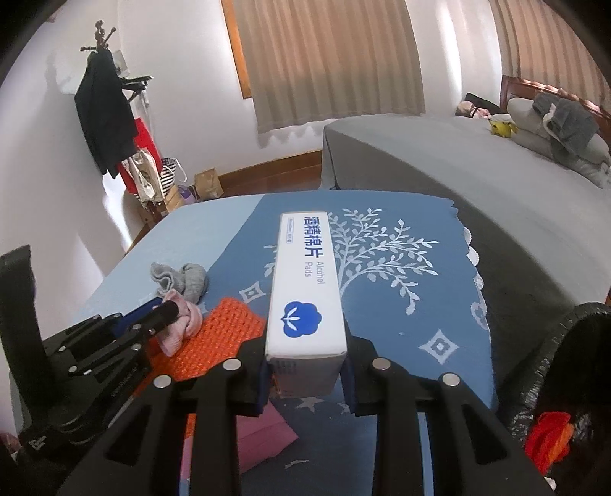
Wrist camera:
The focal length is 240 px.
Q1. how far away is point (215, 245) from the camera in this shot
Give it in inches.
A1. 13.3 inches

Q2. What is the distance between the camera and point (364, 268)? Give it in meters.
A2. 0.244 meters

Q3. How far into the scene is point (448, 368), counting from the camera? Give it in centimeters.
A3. 14.1 centimeters

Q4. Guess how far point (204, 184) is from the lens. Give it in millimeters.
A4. 1876 millimeters

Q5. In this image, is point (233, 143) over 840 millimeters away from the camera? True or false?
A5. true

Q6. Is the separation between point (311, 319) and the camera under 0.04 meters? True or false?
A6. false

